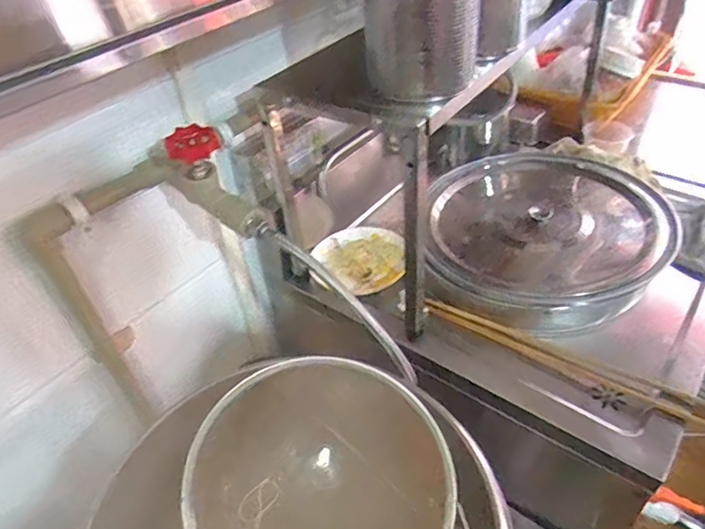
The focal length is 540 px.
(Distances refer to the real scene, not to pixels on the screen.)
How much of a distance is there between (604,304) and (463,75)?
0.41m

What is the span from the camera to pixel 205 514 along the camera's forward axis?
1.573 ft

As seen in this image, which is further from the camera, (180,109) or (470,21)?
(180,109)

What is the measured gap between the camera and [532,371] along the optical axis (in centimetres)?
75.0

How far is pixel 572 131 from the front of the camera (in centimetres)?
118.2

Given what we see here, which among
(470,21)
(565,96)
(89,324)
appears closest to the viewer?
(470,21)

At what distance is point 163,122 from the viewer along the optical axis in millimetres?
693

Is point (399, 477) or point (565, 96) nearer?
point (399, 477)

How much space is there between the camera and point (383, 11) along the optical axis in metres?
0.59

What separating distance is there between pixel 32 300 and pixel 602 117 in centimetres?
109.6

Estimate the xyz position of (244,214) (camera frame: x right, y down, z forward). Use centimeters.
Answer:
(-12.6, -5.8, 63.6)

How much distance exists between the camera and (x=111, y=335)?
28.87 inches

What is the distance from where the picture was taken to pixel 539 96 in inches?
46.59

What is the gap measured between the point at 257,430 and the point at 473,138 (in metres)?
0.76

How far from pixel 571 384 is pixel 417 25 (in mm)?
503

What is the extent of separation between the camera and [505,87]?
3.239 ft

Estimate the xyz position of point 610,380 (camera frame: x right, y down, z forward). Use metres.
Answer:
(0.349, 0.157, 0.736)

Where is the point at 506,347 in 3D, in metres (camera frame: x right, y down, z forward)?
(0.217, 0.117, 0.767)

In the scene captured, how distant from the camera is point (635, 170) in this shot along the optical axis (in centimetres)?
101.3

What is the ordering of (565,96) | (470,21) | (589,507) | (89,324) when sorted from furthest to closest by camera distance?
(565,96) > (589,507) > (89,324) > (470,21)

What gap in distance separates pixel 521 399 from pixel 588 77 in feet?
2.22

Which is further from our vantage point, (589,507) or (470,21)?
(589,507)

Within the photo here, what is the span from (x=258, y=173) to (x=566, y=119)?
28.84 inches
